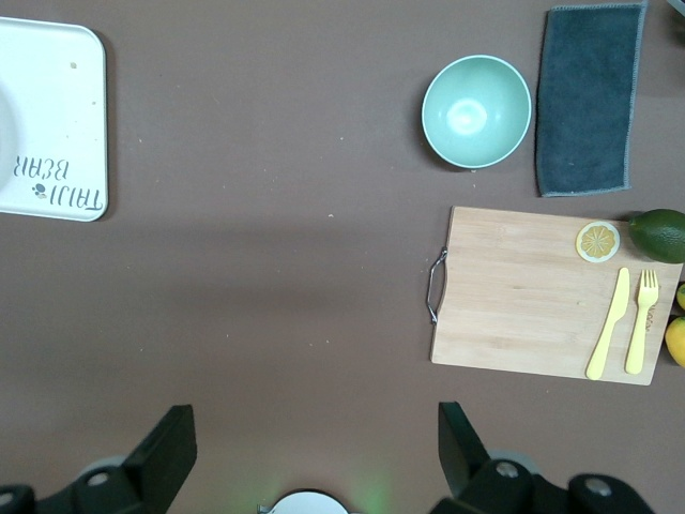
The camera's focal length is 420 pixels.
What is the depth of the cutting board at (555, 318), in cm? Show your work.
True span ~ 23.7 cm
Edge pixels: (549, 374), (566, 217)
Span in the image = sqrt((566 - 549)**2 + (374 - 217)**2) = 158 px
Depth = focal length * true span / span in the image = 420 * 23.7 / 158 = 63.0 cm
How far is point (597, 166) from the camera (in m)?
0.561
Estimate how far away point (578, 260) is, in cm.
58.2
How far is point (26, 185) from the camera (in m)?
0.614
